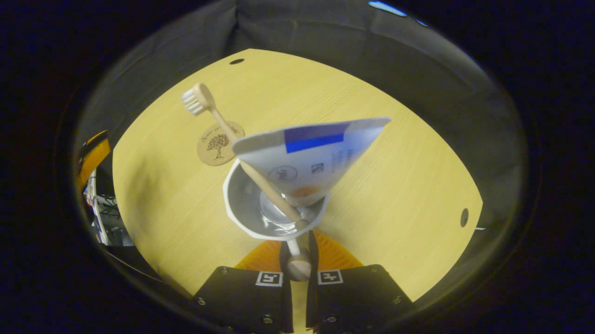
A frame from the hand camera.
[request] what is distance between the surface at <326, 274> and the surface at <221, 81>
In millimetres, please.
[reply] 533 mm
[request] The surface at <221, 81> closer than the surface at <359, 201>?
[reply] no
[request] From the camera, how far is the surface at <335, 257>, in millimetres?
[reply] 94 mm
[request] please estimate depth for the surface at <403, 157>
In millimetres, please.
[reply] 245 mm
[request] Farther one, the surface at <212, 209> or the surface at <326, 274>?
[reply] the surface at <212, 209>
[request] How distant is the surface at <359, 201> from the surface at <403, 157>, in millimetres?
[reply] 147 mm
[request] Work out how far the surface at <224, 234> is from the surface at <335, 257>. In millimetres, please.
[reply] 170 mm
[request] At what distance from the camera does the surface at <224, 234> appear, in millimetres?
[reply] 197 mm
